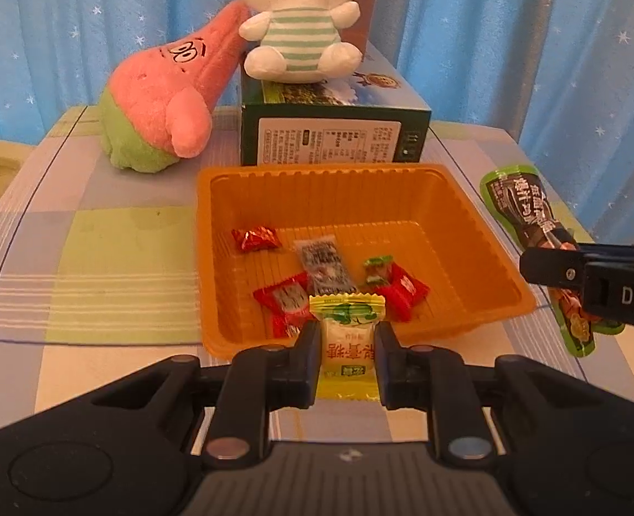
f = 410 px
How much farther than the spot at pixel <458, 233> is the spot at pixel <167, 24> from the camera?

25.4 cm.

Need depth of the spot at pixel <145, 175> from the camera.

48.3 cm.

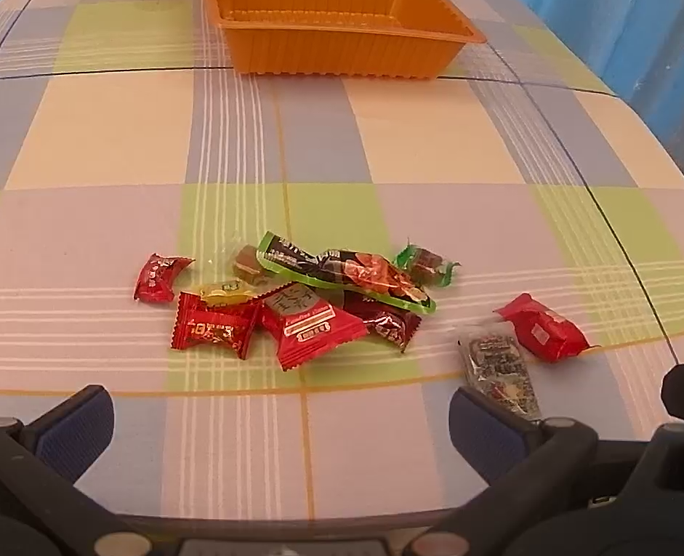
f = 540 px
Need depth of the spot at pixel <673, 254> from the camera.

44.7 cm.

